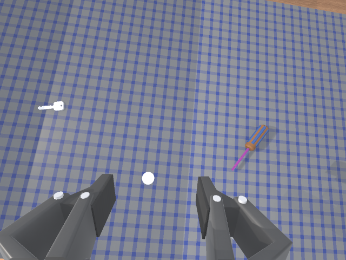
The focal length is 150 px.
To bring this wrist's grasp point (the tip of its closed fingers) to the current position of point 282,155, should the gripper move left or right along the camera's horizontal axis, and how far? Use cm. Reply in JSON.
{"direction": "right", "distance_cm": 26.6}

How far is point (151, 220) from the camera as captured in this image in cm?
31.0

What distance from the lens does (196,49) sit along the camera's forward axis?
384 millimetres

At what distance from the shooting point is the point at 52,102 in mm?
332

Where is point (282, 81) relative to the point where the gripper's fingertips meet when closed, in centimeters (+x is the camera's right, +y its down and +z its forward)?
(29.1, -16.7, 27.3)

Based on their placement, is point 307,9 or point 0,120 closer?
point 0,120

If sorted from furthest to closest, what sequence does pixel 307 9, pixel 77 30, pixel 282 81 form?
pixel 307 9
pixel 282 81
pixel 77 30

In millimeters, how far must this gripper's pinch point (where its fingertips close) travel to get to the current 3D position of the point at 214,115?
278

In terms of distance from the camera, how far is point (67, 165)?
314 millimetres

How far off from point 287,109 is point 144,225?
42.2 centimetres

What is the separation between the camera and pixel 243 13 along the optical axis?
41.4 centimetres

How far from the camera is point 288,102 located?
15.02 inches

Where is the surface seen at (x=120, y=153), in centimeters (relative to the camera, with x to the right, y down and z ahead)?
(-11.2, 4.9, 32.7)

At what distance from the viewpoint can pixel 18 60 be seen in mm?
341

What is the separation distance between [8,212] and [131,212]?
229 mm

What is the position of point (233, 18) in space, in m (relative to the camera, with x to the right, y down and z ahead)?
(0.162, -0.296, 0.409)

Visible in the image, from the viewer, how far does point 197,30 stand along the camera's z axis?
1.290 ft

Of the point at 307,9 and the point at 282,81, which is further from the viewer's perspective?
the point at 307,9

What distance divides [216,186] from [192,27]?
1.282 feet

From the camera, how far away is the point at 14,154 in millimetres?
309

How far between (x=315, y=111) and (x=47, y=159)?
24.57 inches

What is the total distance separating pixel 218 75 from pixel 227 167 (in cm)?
22.0

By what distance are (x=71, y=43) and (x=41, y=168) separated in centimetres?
28.5

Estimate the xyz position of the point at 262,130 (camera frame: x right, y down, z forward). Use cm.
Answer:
(19.6, 0.1, 33.9)

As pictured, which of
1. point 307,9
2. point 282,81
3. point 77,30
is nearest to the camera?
point 77,30

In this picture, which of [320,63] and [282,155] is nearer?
[282,155]
